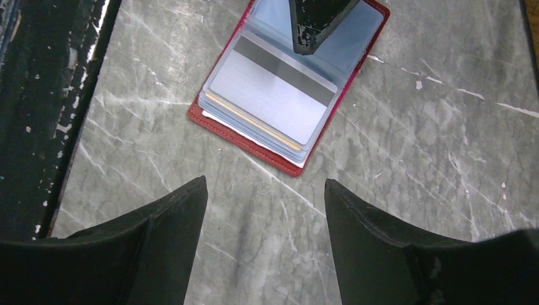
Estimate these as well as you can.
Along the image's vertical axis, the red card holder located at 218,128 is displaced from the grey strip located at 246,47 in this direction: down.
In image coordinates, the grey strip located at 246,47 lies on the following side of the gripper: left.
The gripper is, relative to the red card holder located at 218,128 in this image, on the right.
